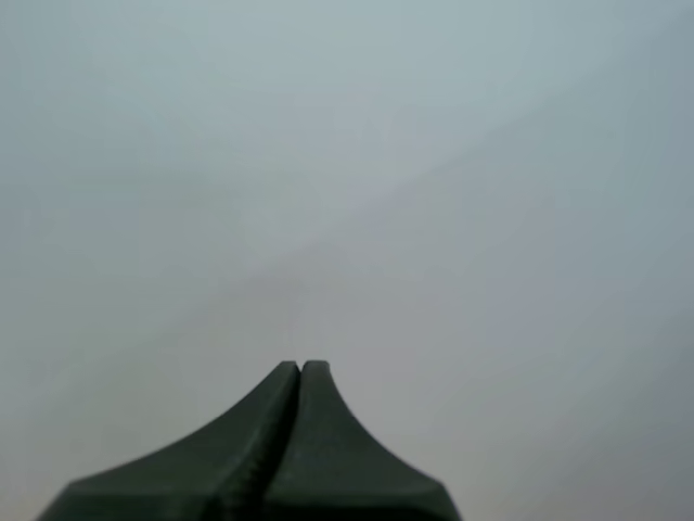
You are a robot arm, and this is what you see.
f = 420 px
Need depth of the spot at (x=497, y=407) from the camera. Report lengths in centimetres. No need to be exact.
33cm.
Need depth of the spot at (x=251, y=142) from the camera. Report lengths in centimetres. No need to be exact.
23cm.
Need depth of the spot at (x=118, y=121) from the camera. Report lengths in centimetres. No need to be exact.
23cm.
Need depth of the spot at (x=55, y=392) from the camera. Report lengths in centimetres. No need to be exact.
35cm.
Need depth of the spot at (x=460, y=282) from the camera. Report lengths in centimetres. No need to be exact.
27cm.
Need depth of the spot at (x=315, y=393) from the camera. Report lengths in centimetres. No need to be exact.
9cm.
